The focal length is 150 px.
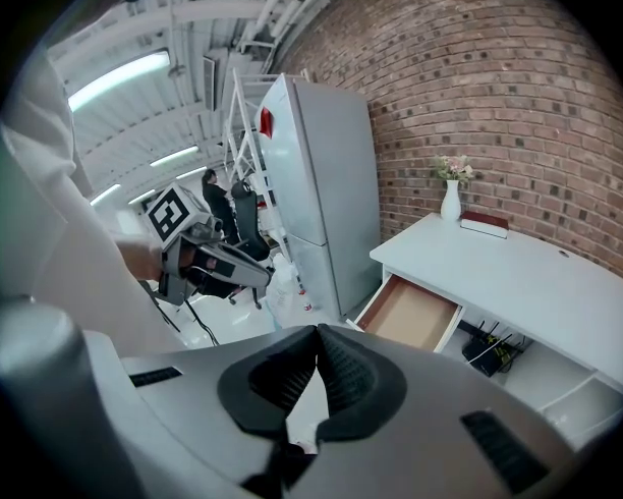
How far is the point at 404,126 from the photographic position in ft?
2.251

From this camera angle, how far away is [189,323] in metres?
1.467

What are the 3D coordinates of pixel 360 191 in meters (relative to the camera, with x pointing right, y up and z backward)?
(0.312, 0.365, -0.911)

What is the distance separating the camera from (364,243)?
108.4 centimetres

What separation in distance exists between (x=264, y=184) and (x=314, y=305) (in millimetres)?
1136

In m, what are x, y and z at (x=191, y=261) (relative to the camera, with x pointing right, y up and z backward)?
(-0.161, -0.016, -0.178)

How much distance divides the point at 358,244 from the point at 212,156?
4.999 meters

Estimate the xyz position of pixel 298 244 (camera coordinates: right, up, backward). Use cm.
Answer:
(-9.5, 3.4, -113.5)

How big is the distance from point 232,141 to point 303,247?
174.7 cm

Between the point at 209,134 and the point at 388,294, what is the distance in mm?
4830

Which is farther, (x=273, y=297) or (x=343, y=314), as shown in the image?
(x=343, y=314)

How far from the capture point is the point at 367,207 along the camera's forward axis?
0.988 m

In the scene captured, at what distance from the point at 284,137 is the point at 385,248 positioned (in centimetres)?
72.1

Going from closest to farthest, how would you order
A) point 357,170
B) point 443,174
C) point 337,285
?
point 443,174
point 357,170
point 337,285

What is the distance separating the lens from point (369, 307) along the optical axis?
0.583m

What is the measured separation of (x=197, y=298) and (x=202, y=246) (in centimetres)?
233.8

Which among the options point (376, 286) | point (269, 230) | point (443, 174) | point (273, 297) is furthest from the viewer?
point (269, 230)

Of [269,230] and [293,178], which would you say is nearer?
[293,178]

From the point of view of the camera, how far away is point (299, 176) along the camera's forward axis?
734 mm

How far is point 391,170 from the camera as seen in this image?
35.76 inches

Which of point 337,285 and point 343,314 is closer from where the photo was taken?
point 337,285

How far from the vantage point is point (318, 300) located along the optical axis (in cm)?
132.3

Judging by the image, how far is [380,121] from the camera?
788mm
